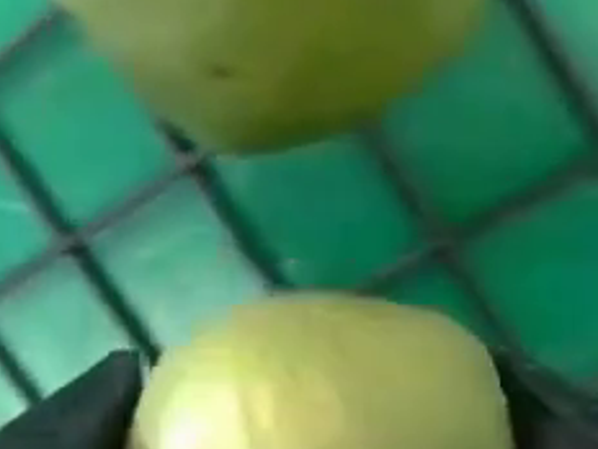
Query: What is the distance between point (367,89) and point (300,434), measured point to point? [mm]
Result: 36 mm
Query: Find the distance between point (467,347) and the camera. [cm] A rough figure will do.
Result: 9 cm
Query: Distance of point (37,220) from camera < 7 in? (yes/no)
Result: yes
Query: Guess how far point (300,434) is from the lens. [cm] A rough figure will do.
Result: 8 cm
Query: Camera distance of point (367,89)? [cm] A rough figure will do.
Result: 9 cm
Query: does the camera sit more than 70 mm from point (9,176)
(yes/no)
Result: yes
